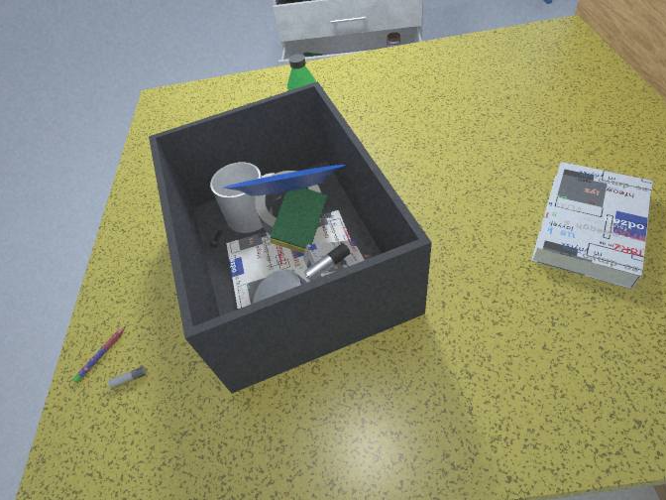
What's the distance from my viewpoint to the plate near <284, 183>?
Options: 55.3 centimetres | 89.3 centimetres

55.3 centimetres

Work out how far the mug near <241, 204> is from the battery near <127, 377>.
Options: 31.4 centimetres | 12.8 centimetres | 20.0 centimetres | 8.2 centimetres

31.4 centimetres

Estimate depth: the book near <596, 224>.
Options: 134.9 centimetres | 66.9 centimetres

66.9 centimetres

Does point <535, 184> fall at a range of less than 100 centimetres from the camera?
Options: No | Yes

Yes

